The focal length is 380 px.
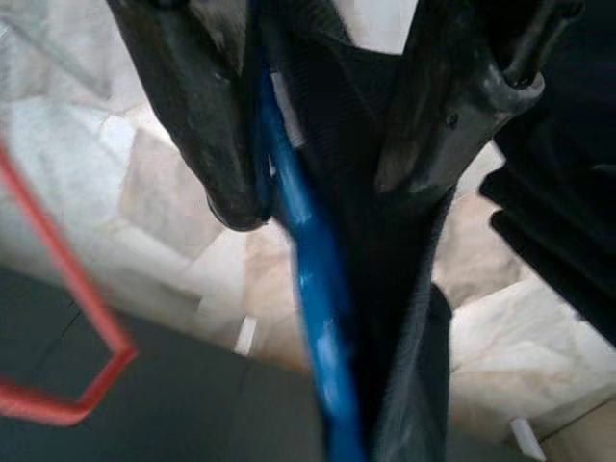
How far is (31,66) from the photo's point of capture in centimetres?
84.2

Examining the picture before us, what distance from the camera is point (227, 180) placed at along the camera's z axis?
74 millimetres

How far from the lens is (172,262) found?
1102mm

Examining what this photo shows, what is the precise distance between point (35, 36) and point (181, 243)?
561 mm

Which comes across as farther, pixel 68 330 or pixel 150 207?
pixel 150 207

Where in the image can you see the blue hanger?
(305,241)

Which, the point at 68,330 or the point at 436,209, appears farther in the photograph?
the point at 68,330

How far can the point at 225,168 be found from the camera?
2.76 inches

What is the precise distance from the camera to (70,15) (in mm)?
782

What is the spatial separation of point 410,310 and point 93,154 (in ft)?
3.44

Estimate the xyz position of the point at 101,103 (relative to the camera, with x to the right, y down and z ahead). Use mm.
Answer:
(-475, -304, 870)

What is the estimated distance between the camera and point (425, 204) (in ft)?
0.26

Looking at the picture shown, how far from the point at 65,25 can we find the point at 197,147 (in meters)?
0.97

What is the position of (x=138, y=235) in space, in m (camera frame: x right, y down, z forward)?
(-0.474, -0.001, 1.060)

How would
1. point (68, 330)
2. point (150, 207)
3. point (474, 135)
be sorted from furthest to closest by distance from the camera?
point (150, 207) > point (68, 330) > point (474, 135)

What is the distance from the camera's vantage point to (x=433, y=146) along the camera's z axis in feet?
0.22

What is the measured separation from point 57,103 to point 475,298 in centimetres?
118.2

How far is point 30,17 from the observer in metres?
0.79
